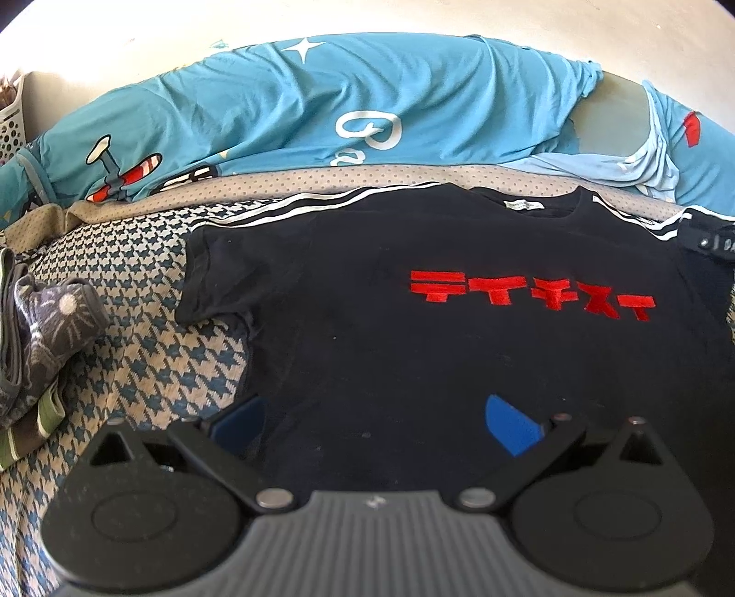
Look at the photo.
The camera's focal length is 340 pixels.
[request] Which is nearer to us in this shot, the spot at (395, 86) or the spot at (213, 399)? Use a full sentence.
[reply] Weighing the spot at (395, 86) against the spot at (213, 399) for camera distance, the nearer is the spot at (213, 399).
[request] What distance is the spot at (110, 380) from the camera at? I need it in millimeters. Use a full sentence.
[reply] The z-distance from the camera to the spot at (110, 380) is 208 millimeters.
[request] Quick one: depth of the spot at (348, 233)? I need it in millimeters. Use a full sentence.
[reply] The distance between the camera and the spot at (348, 233) comes out to 282 millimeters.
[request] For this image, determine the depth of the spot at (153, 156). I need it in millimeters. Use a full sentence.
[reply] The spot at (153, 156) sits 350 millimeters from the camera.
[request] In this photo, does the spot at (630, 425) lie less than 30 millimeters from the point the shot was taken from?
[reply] No
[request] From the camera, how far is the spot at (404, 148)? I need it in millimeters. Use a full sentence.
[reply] From the lens, the spot at (404, 148) is about 343 millimeters away.
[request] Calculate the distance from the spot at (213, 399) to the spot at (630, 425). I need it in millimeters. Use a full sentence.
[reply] From the spot at (213, 399) to the spot at (630, 425) it is 220 millimeters.
